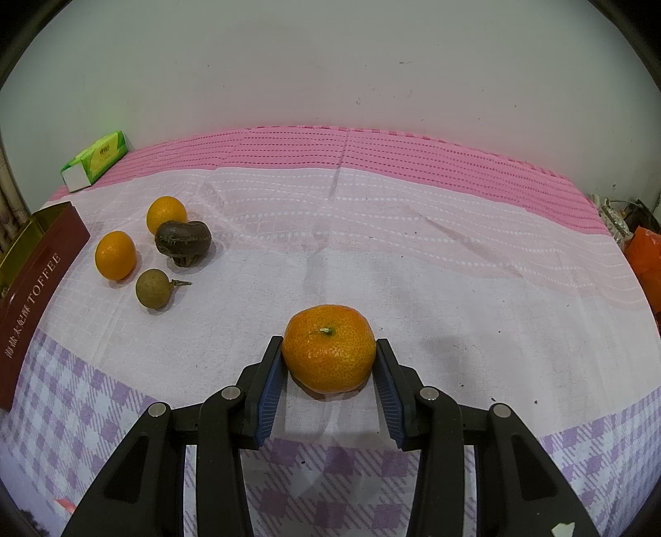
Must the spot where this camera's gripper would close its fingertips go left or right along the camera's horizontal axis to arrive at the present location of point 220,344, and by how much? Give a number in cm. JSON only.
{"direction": "left", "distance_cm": 6.0}

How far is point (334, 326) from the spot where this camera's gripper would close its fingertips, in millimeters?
32

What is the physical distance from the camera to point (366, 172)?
0.801 feet

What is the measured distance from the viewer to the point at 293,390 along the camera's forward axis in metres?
0.111

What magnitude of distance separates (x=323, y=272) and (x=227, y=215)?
0.103 m

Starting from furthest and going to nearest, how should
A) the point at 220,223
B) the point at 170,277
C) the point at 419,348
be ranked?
the point at 220,223 > the point at 170,277 > the point at 419,348

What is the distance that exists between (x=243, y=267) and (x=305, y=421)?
0.104 m

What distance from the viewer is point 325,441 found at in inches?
3.71

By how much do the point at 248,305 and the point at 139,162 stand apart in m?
0.390

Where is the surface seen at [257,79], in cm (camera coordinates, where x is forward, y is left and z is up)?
(28.7, 10.8, 30.4)

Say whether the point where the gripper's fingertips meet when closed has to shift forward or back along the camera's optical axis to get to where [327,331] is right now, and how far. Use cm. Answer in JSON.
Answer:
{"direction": "back", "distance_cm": 3.0}

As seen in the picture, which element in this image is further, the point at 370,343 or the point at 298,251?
the point at 298,251

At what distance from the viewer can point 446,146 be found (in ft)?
1.013

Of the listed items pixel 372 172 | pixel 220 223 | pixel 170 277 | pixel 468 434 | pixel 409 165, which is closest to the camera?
pixel 468 434

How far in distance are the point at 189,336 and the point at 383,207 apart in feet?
0.572

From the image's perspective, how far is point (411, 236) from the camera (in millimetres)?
182

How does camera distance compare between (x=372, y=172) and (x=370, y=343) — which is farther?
(x=372, y=172)

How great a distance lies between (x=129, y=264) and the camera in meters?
0.148

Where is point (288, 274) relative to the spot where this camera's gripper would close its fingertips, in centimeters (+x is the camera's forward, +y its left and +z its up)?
(2.8, 2.6, 3.9)

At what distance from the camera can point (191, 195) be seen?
0.726 ft

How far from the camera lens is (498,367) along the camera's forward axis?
0.115 metres

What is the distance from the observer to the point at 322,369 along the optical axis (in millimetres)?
94

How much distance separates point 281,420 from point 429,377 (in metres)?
0.075

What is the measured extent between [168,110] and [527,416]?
0.594 m

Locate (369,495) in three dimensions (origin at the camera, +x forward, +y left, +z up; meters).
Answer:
(0.077, -0.017, -0.091)

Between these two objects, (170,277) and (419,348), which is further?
(170,277)

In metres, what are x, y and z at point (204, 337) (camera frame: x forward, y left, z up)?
(0.128, 0.070, -0.033)
